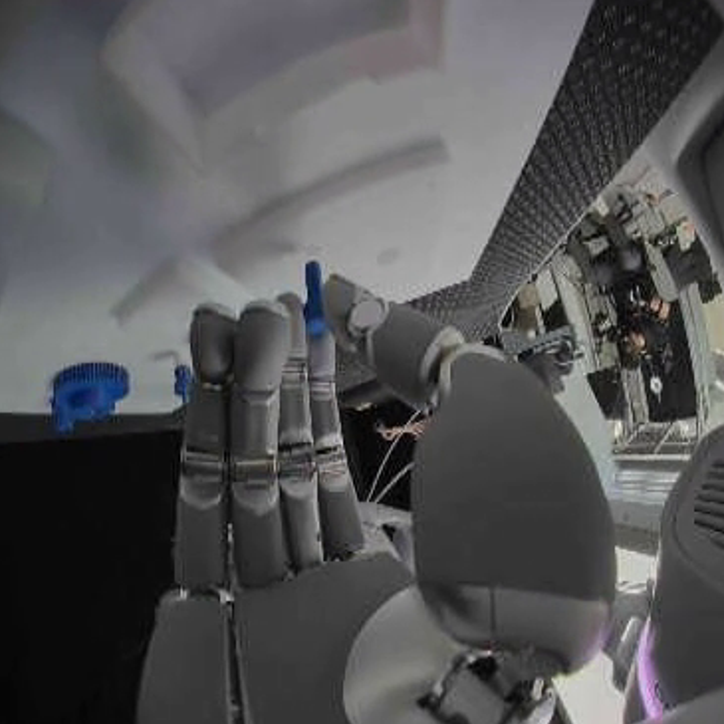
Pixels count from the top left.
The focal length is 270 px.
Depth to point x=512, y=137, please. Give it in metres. Its depth is about 0.098 metres.
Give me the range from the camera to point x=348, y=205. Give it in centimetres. Around 11.1 centimetres.
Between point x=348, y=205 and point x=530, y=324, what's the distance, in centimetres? Looks like 160.6 centimetres.
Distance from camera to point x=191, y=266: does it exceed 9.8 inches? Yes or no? no
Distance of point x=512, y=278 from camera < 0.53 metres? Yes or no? yes
